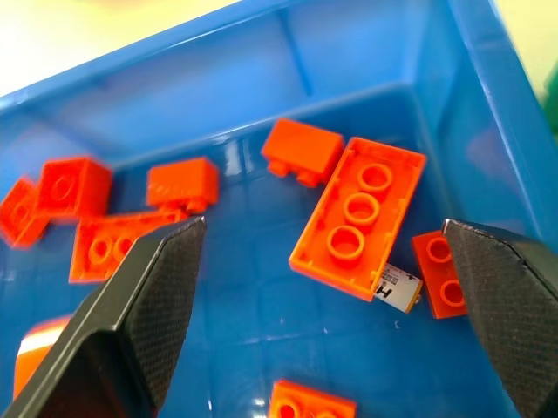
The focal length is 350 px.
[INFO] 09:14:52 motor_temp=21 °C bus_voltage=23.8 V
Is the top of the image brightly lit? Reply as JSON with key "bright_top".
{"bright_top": true}
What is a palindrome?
A palindrome is a word or phrase that reads the same forwards and backwards.
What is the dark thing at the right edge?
a gripper finger
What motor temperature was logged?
21 °C
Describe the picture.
A gripper's two dark fingers reach into a blue plastic bin with orange-red toy bricks scattered across its floor.
In terms of depth, which comes first from the camera: the upturned brick at (357, 218) or pixel (513, 332)? Answer in JSON.
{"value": "pixel (513, 332)"}
